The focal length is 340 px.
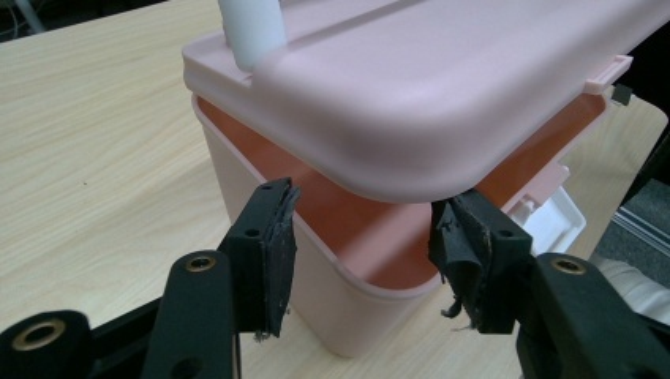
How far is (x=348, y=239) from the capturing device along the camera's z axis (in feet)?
0.892

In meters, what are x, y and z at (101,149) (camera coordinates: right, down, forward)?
(-0.214, -0.037, 0.313)

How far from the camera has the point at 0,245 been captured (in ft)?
0.819

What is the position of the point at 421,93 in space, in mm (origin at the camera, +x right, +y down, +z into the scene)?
(20, -22, 80)

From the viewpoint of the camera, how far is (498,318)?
0.076 m

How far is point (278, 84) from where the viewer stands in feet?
0.322

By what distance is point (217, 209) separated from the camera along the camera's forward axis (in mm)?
286

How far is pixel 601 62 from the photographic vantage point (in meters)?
0.141

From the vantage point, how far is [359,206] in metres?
0.286

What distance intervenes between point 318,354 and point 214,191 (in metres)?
0.159

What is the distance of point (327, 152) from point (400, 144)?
25 millimetres

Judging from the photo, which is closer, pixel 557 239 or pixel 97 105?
pixel 557 239

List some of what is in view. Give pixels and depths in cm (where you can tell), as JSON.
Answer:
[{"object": "box", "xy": [261, 172]}, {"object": "raised lid", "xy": [441, 87], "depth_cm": 8.2}]

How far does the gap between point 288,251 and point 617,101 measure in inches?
20.76

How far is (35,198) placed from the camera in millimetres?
276

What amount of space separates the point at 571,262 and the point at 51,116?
0.428m

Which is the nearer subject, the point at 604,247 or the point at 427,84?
the point at 427,84

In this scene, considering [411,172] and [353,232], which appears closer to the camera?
[411,172]
